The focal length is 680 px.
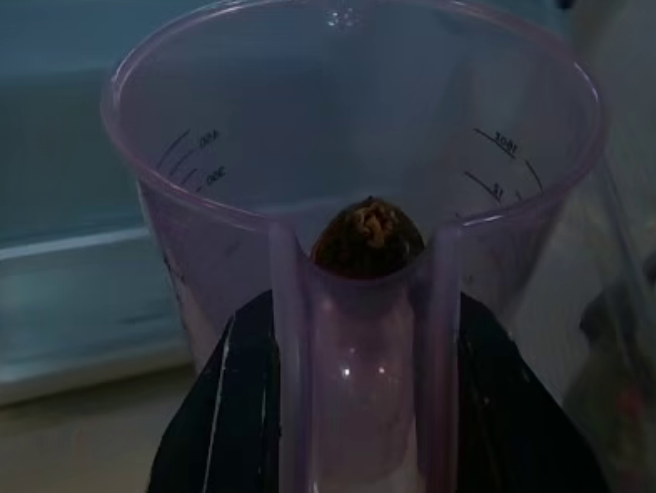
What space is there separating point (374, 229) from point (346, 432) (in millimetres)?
31

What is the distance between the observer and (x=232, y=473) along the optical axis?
70mm

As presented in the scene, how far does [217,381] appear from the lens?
0.080 metres

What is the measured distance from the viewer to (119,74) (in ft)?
0.386

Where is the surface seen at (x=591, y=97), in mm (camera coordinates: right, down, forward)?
(45, -25, 114)

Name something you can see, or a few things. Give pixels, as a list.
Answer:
- jug (353, 154)

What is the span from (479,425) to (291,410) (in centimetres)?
2.3

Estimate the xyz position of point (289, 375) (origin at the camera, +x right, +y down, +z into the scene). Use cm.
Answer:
(-0.5, 1.6, 8.5)

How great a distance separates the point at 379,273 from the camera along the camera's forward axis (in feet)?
0.329

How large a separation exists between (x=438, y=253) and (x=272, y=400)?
0.031 m

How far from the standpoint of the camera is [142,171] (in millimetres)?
104

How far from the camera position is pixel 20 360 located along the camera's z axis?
758mm

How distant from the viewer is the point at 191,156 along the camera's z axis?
14.3 cm

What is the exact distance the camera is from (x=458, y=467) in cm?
8.1
